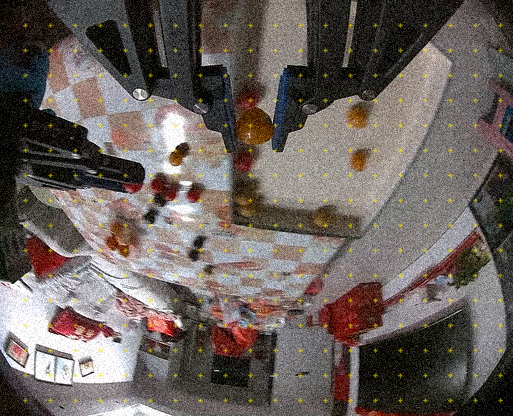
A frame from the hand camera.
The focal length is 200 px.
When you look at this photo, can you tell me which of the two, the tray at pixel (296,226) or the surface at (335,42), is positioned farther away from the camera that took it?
the tray at pixel (296,226)
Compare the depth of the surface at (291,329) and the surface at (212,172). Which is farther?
the surface at (291,329)
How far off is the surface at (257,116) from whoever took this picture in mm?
~103 mm
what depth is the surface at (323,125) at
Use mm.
~190 mm
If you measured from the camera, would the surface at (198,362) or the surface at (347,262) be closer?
the surface at (347,262)
